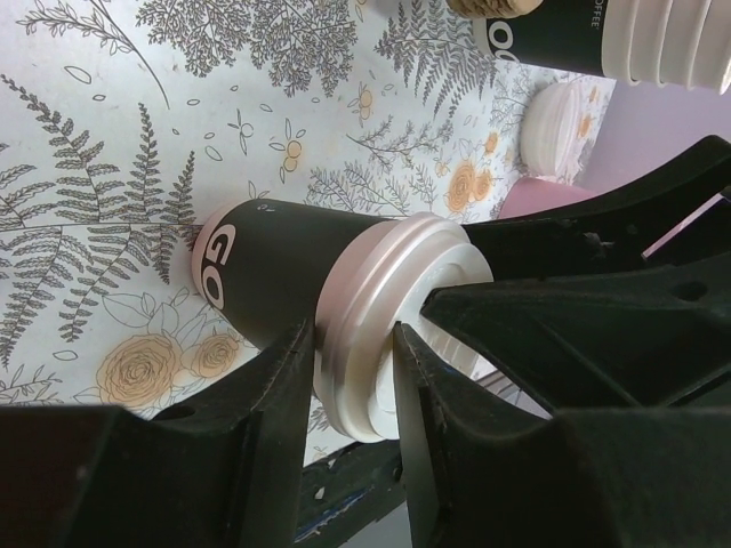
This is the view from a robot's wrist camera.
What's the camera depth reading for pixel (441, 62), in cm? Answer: 30.9 centimeters
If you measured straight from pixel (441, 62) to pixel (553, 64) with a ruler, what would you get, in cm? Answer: 7.7 centimeters
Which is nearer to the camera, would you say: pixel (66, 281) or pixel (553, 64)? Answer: pixel (66, 281)
